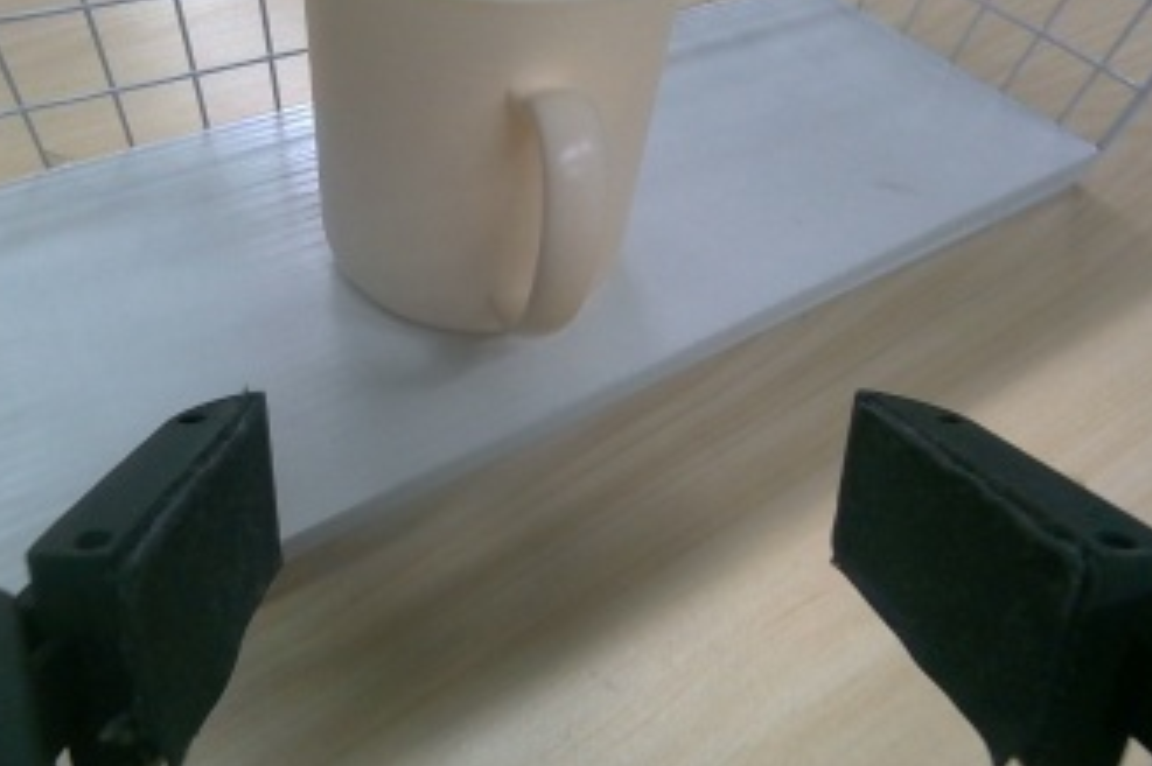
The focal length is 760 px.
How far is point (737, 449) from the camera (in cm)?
20.6
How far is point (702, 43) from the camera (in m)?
0.31
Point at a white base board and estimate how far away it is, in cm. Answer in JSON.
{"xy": [117, 292], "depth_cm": 20.4}
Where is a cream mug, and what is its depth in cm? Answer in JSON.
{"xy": [481, 64], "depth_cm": 13.9}
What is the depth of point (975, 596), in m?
0.07
